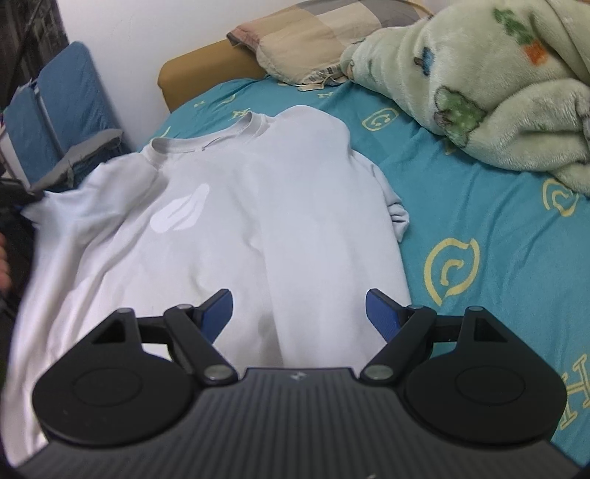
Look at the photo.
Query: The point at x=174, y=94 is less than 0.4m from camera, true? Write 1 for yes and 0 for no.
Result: 0
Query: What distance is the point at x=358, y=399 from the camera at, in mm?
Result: Approximately 48mm.
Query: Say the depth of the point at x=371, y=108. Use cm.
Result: Approximately 50.9cm.
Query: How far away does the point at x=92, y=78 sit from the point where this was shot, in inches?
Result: Approximately 32.8in.
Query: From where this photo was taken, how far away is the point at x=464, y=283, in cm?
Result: Approximately 19.7cm.
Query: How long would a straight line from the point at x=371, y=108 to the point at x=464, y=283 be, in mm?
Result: Approximately 427mm.
